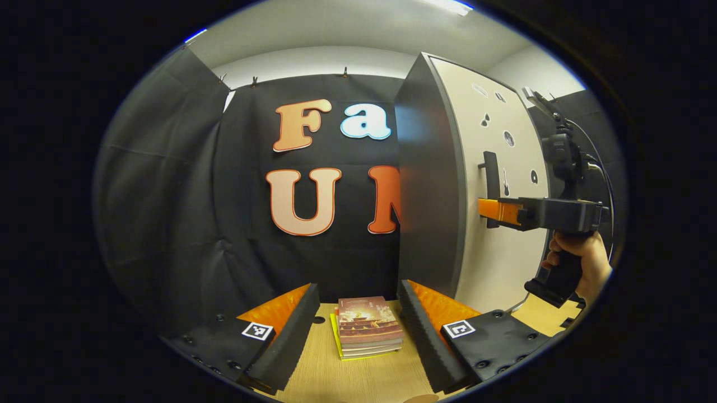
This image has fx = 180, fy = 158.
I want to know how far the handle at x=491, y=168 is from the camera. 22.5 cm
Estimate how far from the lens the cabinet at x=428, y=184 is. 38.7 cm
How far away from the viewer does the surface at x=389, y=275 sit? 74.5 cm
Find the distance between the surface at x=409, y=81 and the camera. 40.8 cm
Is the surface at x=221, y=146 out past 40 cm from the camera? yes
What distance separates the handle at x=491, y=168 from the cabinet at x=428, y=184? 17.1 cm
